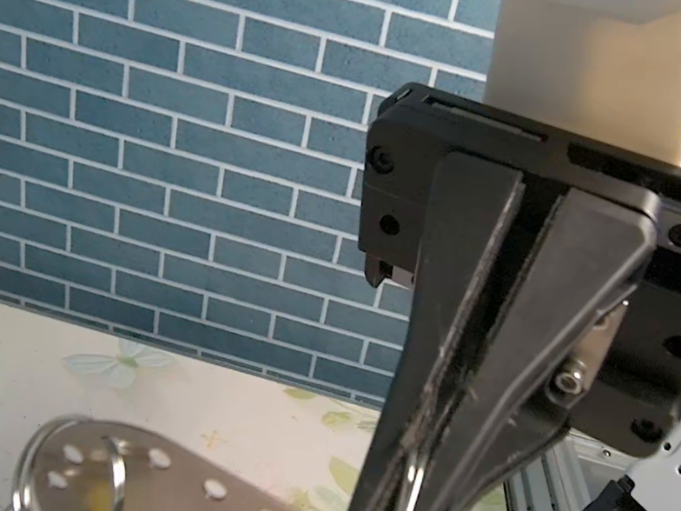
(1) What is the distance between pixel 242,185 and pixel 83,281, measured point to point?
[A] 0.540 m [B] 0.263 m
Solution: B
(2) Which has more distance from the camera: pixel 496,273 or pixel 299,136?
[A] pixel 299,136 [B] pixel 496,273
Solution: A
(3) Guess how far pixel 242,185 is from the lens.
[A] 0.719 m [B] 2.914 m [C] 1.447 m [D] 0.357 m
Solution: A
